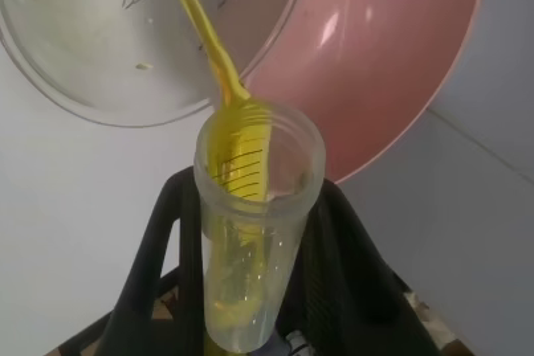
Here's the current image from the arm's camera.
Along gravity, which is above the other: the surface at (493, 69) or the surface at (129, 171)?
The surface at (493, 69).
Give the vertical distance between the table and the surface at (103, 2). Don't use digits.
Zero centimetres.
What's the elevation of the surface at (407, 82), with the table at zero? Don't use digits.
Six centimetres.
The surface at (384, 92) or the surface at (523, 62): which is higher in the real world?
The surface at (523, 62).
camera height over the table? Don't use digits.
Twenty centimetres.
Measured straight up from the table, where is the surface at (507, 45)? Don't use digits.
Six centimetres.
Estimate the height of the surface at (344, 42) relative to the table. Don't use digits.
Two centimetres.
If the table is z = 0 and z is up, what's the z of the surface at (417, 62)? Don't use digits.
Six centimetres.
